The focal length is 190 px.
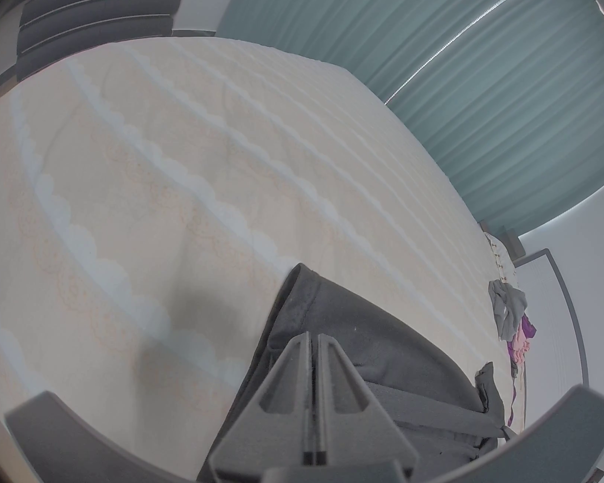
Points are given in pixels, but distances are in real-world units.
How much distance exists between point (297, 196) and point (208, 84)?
19.0 centimetres

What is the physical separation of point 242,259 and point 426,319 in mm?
231

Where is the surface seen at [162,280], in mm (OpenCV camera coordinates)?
(-76, 21, 92)

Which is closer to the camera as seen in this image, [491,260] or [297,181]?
[297,181]

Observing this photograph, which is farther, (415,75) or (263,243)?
(415,75)

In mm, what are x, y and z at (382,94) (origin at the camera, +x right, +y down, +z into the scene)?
(562, -1056, 1095)

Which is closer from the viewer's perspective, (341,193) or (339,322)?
(339,322)

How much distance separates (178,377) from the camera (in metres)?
0.08

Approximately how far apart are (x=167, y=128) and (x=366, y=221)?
224 mm

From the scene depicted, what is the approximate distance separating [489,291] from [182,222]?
0.85 meters

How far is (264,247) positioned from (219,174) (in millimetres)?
68

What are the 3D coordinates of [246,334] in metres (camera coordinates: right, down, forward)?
(-0.033, 0.054, 0.104)

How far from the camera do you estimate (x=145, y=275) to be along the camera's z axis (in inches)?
3.45

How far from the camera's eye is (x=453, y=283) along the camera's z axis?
0.992ft

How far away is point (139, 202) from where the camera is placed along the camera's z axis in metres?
0.10

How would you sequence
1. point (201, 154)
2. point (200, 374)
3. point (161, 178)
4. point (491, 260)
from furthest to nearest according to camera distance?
point (491, 260) > point (201, 154) > point (161, 178) > point (200, 374)

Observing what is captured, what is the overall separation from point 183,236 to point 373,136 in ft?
1.46

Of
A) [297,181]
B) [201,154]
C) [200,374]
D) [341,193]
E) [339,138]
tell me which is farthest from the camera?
[339,138]

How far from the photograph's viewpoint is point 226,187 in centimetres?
13.9

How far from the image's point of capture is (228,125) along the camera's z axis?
17.1 cm

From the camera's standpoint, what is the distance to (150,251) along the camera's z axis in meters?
0.09

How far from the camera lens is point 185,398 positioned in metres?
0.07

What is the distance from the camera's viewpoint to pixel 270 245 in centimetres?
13.9
